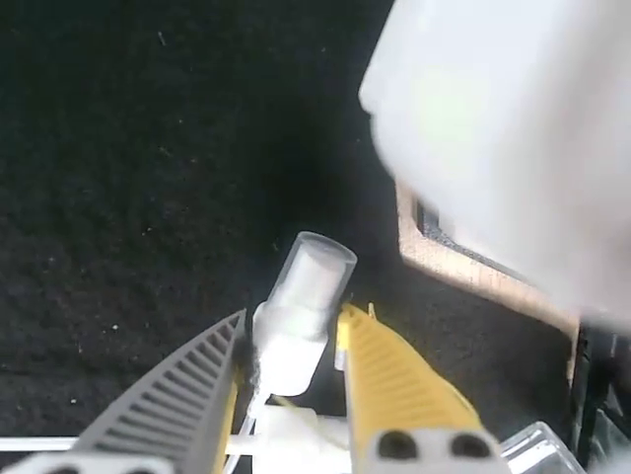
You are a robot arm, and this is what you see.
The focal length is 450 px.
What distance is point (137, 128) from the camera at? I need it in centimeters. around 11.7 cm
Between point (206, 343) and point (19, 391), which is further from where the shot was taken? point (19, 391)
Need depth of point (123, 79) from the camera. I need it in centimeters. around 11.2 cm
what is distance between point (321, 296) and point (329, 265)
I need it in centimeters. around 0.9 cm
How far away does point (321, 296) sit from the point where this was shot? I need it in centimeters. around 11.4 cm
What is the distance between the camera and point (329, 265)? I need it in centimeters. around 11.2 cm
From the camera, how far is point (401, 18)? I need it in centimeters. around 10.4 cm
